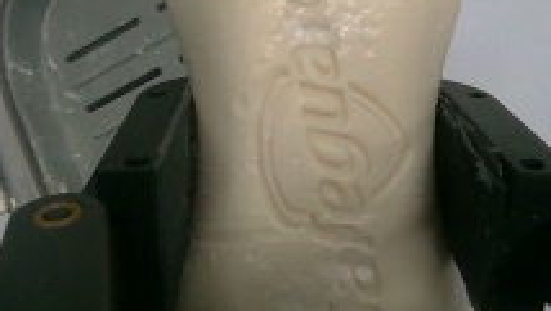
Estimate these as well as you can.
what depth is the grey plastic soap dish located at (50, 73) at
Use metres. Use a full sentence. Along the camera's viewing axis, the grey plastic soap dish located at (50, 73) is 0.160 metres out.
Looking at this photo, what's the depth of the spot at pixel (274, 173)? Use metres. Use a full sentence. Measured from the camera, the spot at pixel (274, 173) is 0.080 metres away.
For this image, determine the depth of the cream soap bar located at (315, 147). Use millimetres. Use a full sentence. The cream soap bar located at (315, 147) is at a depth of 79 millimetres.
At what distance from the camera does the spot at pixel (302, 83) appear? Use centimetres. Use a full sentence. Looking through the camera, the spot at pixel (302, 83) is about 7.9 centimetres away.
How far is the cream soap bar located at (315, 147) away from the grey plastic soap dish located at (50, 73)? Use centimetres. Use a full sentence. The direct distance between the cream soap bar located at (315, 147) and the grey plastic soap dish located at (50, 73) works out to 11.0 centimetres.
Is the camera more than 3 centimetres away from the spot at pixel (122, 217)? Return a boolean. true
